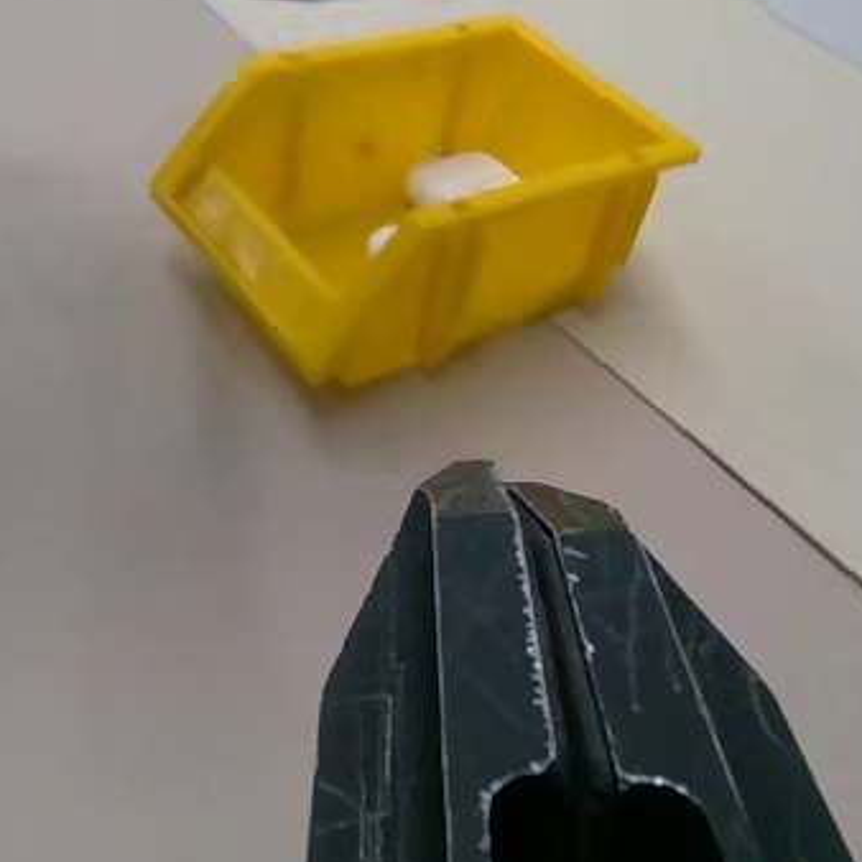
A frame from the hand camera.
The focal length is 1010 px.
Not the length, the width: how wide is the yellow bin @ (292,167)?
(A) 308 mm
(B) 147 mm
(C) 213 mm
B
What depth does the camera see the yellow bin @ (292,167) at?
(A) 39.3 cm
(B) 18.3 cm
A
